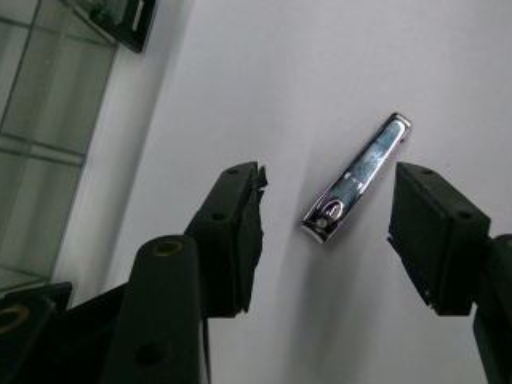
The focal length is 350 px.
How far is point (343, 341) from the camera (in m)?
0.133
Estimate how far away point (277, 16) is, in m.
0.140
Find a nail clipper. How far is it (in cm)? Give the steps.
Pixel: (359, 176)
Opposite edges: (311, 234), (401, 115)
Apparent size = sqrt((401 - 311)^2 + (234 - 115)^2) = 149 px
Actual size ≈ 5.7 cm
Distance = focal length * actual size / apparent size = 350 * 5.7 / 149 = 13.4 cm
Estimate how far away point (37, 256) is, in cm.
12.3
